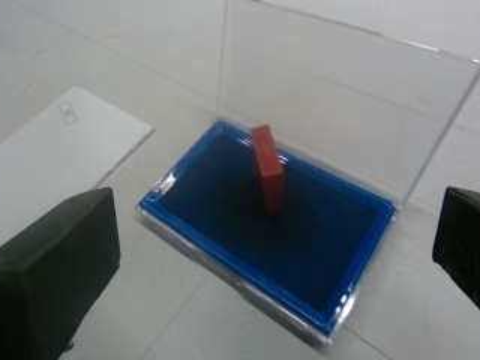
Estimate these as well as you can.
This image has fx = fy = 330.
1. Figure out the length of the red stamp.
51 millimetres.
2. Find the true width of the red stamp.
12 millimetres.
3. Distance of the red stamp from the lens?
158 millimetres.
4. What's the distance to the blue ink pad case from the camera position?
185 millimetres.
